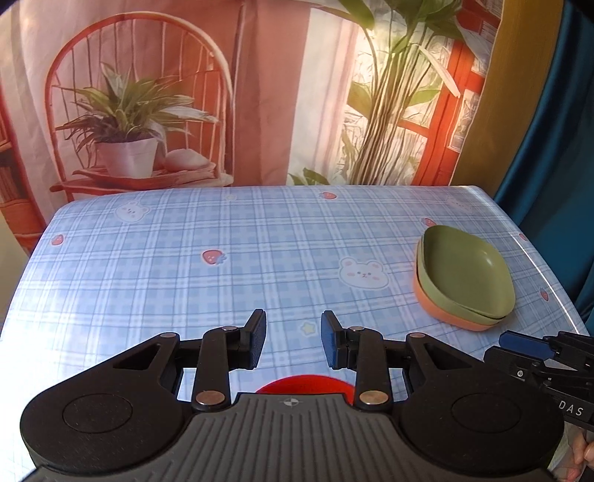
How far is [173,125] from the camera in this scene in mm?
443

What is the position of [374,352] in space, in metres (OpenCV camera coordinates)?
(0.027, 0.034, 0.083)

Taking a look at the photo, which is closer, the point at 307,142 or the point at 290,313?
the point at 290,313

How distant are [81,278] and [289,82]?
0.445 m

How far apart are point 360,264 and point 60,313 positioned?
39.3 centimetres

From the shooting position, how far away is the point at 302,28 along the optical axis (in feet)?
1.131

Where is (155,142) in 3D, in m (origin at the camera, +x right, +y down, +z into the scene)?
(-0.259, -0.201, 0.458)

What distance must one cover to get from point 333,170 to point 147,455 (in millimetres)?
580

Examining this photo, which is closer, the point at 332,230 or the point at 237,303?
the point at 237,303

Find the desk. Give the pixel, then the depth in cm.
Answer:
(223,260), 33.5 cm

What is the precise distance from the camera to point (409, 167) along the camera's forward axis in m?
0.558

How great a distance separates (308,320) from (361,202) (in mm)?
250

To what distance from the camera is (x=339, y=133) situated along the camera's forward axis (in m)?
0.502

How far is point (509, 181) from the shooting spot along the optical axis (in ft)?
1.972

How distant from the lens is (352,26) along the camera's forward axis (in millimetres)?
344

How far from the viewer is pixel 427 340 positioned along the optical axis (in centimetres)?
8.8

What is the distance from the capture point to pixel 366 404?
0.056 m
